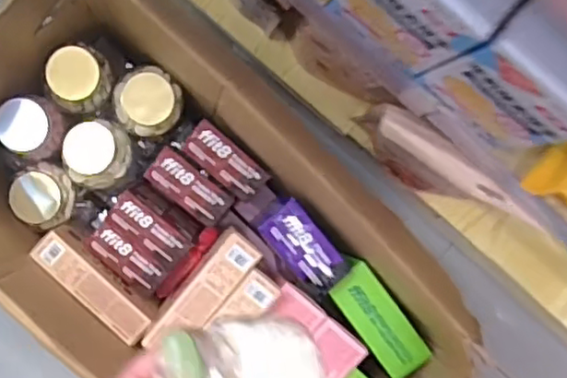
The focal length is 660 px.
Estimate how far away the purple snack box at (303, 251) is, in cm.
73.5
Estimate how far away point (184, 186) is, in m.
0.765
